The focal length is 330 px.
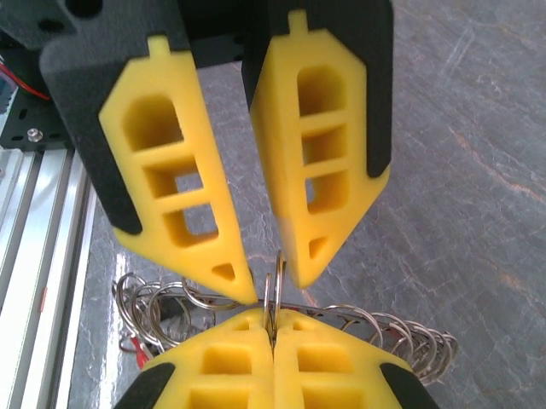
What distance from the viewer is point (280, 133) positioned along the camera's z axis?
74 millimetres

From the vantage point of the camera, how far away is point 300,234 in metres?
0.08

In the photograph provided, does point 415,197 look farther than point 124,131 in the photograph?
Yes

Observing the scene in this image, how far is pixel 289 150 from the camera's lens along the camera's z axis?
0.244 ft

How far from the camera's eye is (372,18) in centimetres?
6.8

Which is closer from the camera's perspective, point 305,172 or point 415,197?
point 305,172

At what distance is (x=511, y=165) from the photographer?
36.4 centimetres

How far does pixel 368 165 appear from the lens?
0.08m

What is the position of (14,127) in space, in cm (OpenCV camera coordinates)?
(-26.9, -7.6, 33.9)

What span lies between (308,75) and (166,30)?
0.03m

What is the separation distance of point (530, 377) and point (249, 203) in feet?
0.86

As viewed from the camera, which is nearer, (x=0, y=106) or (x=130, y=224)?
(x=130, y=224)

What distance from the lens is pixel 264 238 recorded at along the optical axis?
0.980 ft

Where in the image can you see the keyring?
[278,288]

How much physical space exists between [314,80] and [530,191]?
0.37 m

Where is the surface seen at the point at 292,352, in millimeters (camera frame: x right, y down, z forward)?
(3, 31, 68)

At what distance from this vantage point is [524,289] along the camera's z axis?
0.942 feet

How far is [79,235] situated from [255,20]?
28.2 centimetres
